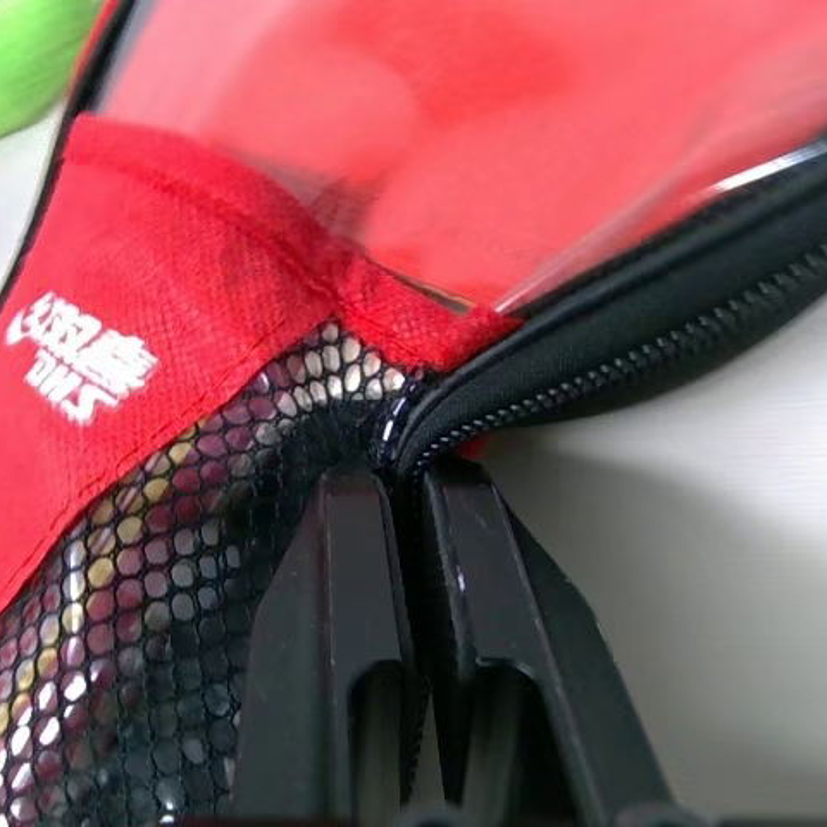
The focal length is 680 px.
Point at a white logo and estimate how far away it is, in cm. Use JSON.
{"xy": [87, 366], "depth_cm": 10.4}
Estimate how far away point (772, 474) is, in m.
0.085
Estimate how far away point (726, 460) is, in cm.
8.7
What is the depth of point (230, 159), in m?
0.108
